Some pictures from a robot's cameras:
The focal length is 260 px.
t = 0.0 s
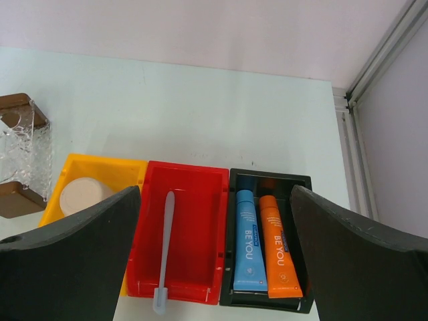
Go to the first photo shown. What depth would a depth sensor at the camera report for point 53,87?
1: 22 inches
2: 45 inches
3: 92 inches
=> 1
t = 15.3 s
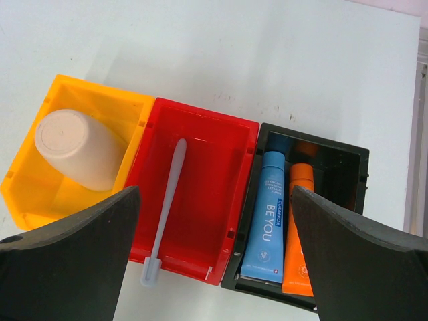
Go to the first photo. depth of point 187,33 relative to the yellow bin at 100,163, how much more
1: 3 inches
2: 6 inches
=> 2
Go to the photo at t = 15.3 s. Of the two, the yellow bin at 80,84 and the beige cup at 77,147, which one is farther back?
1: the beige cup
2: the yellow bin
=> 2
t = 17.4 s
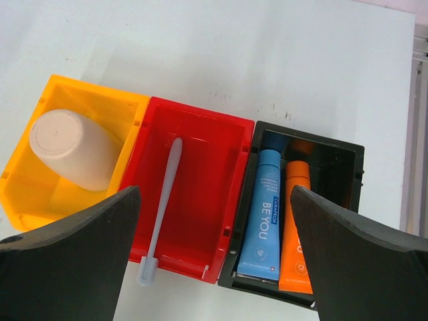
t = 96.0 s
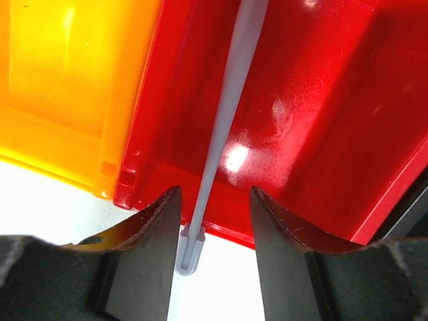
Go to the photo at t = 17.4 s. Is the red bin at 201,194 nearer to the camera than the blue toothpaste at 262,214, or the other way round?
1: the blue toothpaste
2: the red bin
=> 1
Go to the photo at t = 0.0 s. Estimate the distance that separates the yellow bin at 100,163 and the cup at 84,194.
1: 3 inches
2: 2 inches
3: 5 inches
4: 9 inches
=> 1
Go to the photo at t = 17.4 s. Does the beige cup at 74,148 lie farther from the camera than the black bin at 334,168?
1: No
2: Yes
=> 1
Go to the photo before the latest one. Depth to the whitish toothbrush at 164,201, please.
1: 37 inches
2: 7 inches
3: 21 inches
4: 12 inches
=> 4
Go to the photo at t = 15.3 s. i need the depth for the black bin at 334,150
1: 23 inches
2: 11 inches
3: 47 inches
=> 2
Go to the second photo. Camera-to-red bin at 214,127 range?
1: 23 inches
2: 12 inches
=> 2
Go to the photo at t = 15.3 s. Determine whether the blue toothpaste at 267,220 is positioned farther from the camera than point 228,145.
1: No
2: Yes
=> 1
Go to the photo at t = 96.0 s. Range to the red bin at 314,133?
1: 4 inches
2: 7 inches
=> 2
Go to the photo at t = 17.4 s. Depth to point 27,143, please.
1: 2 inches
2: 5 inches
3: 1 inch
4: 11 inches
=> 4
